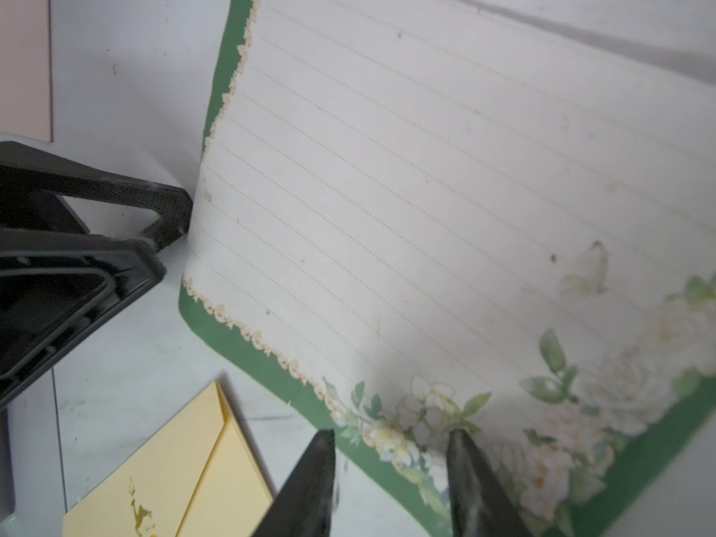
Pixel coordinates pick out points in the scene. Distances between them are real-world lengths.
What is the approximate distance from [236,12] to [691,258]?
155 millimetres

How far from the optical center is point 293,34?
4.47 inches

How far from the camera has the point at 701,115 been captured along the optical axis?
60 mm

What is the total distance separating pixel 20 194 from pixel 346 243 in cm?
12.3

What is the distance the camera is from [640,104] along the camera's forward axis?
0.215 feet

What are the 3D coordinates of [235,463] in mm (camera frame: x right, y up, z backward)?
(-51, -77, -153)

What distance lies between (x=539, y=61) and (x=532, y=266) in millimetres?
45

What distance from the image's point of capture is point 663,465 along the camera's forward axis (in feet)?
0.229

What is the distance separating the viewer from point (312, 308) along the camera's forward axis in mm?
121

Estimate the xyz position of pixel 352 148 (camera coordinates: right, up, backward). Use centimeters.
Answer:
(-0.1, 3.5, -10.5)

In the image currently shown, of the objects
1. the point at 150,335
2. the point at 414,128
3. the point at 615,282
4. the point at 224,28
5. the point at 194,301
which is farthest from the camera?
the point at 150,335

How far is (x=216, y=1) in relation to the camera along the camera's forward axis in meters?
0.132

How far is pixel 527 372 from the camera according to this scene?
84mm

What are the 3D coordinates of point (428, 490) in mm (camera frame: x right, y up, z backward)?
(22, -63, -103)

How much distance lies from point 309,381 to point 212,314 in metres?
0.055

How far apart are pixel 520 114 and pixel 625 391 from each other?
0.065 metres

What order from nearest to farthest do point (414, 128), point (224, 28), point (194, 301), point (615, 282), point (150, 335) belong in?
1. point (615, 282)
2. point (414, 128)
3. point (224, 28)
4. point (194, 301)
5. point (150, 335)

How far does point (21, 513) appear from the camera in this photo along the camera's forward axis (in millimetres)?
328

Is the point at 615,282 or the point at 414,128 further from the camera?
the point at 414,128

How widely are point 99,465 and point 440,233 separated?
0.852 feet

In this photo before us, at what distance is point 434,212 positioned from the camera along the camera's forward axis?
0.093m

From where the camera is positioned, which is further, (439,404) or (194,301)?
(194,301)

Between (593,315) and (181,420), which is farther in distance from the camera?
(181,420)
